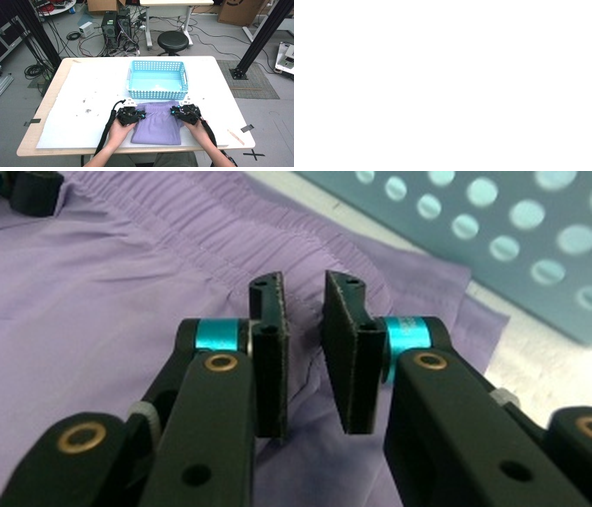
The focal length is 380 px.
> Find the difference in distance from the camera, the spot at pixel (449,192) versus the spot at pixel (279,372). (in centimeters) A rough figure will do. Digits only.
5
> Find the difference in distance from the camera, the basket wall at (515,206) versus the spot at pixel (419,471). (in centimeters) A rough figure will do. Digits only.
5
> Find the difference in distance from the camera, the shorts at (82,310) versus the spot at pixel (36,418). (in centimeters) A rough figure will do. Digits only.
2
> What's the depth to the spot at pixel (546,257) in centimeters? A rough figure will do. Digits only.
13
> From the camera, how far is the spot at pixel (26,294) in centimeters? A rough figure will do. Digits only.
14
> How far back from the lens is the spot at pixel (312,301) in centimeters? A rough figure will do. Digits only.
12
